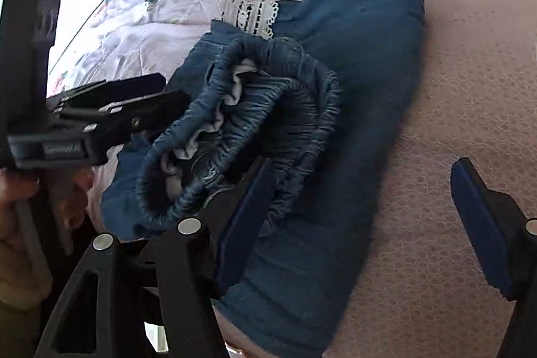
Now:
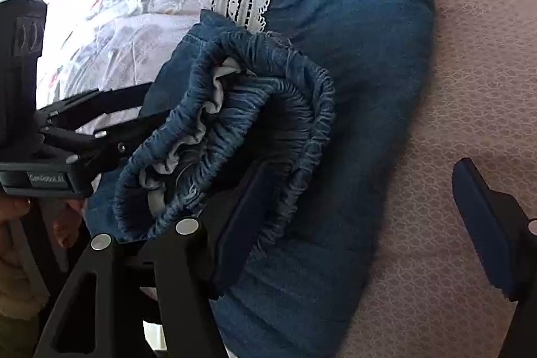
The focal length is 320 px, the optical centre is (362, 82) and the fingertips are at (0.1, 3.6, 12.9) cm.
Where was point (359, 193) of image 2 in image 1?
[357, 180]
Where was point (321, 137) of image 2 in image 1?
[327, 127]
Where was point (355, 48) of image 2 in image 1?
[355, 55]
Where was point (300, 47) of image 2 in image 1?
[310, 52]
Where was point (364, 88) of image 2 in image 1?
[362, 90]
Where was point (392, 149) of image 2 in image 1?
[385, 143]
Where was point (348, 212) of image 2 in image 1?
[347, 196]
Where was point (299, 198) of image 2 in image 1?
[306, 178]
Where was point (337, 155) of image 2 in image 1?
[337, 147]
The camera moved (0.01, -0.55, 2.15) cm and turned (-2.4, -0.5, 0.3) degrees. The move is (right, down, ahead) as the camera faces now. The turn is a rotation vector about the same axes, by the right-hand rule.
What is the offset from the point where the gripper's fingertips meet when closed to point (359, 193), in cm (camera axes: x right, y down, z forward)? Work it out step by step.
In image 1: (357, 180)
Lens distortion: too large to triangulate
Depth by eye ≈ 12.1 cm
Right of the camera ≈ -0.1 cm
Down from the camera ≈ 4.4 cm
From the fingertips = (right, down, depth) - fingertips = (-0.1, 4.4, 12.1) - (0.1, 3.6, 12.9) = (-0.2, 0.8, -0.8) cm
Would the fingertips close on that exact spot? yes
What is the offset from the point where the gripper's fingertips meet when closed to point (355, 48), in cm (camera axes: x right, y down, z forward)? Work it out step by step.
In image 1: (355, 55)
Lens distortion: small
With the camera's turn undone = (355, 55) rotated by (2.4, 0.5, -0.3) degrees = (358, 41)
Disparity in y = 41 - 48 = -7 px, too small to triangulate
Depth by eye ≈ 16.0 cm
Right of the camera = (x - centre x) * depth / focal length = (355 - 362) * 16.0 / 320 = -0.3 cm
Down from the camera = (y - centre y) * depth / focal length = (48 - 82) * 16.0 / 320 = -1.7 cm
From the fingertips = (right, down, depth) - fingertips = (-0.3, -1.7, 16.0) - (0.1, 3.6, 12.9) = (-0.4, -5.3, 3.1) cm
Would the fingertips close on that exact spot? no
